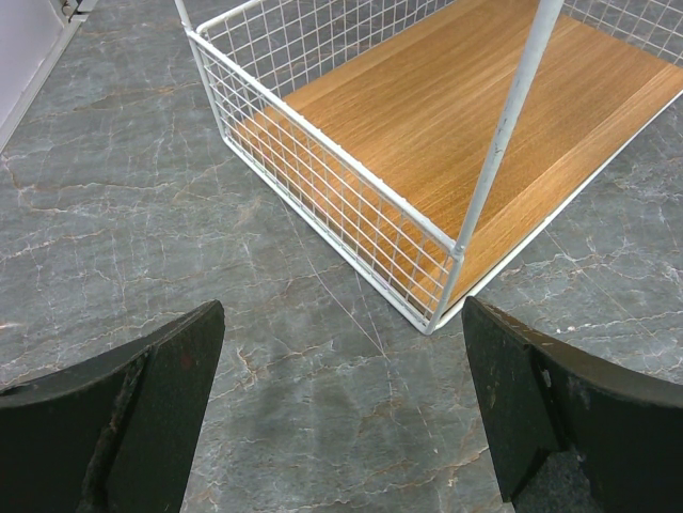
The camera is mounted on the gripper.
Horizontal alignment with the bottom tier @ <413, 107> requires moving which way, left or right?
Right.
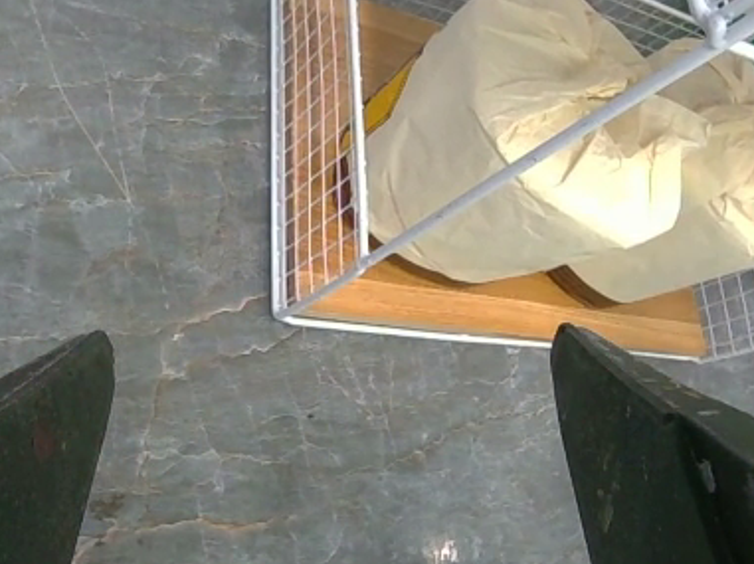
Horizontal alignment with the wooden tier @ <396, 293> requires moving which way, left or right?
Right.
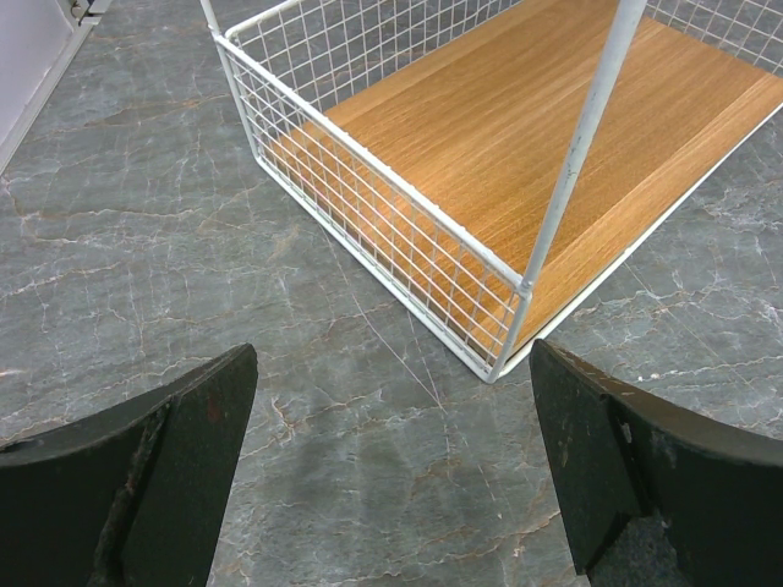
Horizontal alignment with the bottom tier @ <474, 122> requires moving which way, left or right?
Right.
